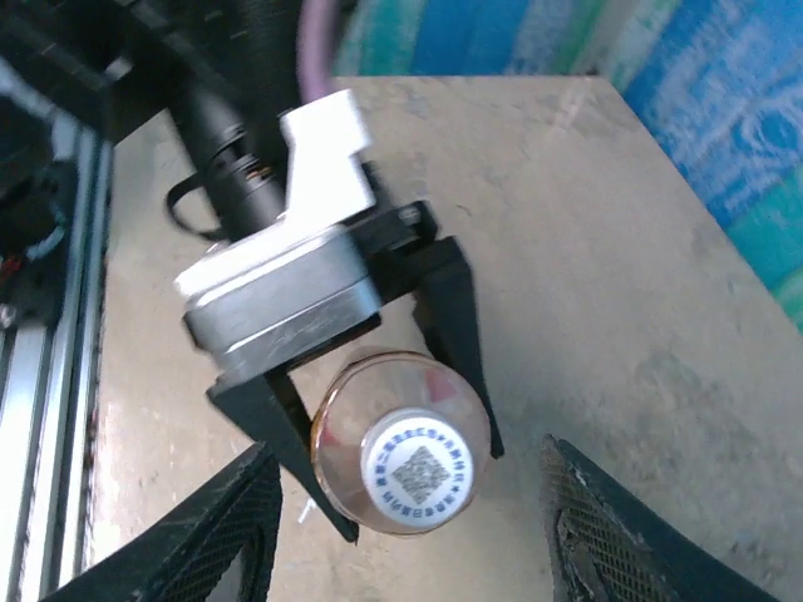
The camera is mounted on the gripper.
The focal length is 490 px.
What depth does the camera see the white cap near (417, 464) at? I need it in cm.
13.1 cm.
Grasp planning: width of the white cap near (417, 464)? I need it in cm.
3.2 cm, roughly.
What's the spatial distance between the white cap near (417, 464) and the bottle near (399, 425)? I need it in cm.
Around 1.1 cm.
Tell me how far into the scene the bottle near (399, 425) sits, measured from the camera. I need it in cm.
It's about 13.1 cm away.
